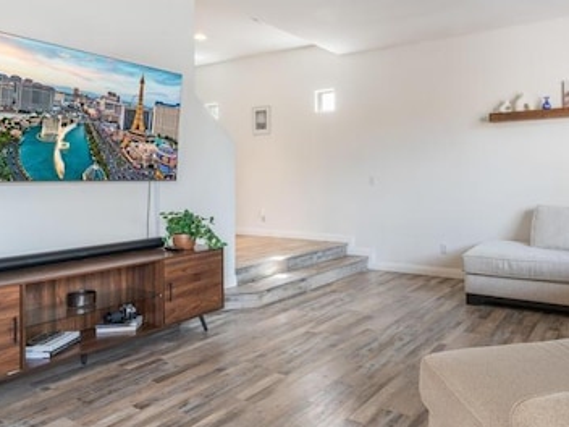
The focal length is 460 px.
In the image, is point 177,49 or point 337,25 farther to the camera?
point 337,25

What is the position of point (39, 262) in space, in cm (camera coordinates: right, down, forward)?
(-137, 28, 297)

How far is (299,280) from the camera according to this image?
15.1 feet

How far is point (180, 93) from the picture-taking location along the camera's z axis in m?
3.72

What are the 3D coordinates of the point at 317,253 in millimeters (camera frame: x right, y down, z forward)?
(421, 457, 5345)

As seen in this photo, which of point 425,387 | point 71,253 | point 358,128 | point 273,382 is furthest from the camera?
point 358,128

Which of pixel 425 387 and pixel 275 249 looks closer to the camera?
pixel 425 387

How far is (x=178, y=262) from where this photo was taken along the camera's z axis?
10.9 feet

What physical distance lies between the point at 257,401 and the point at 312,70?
4643 millimetres

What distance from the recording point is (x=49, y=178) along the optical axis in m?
3.10

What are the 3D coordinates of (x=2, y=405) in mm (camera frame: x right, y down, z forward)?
(-1378, 962, 2640)

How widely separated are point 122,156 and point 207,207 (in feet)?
3.00

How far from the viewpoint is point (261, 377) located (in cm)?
273

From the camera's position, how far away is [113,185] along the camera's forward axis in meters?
3.52

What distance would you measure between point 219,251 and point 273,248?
2013mm

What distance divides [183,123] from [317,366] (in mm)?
2244

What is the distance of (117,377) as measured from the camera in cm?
288

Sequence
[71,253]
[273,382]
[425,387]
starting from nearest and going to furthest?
[425,387] → [273,382] → [71,253]

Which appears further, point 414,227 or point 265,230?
point 265,230

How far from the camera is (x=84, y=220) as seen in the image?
3384 mm

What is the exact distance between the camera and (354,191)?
19.0 ft

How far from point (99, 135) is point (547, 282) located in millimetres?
3588

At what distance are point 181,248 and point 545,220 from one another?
3.27m
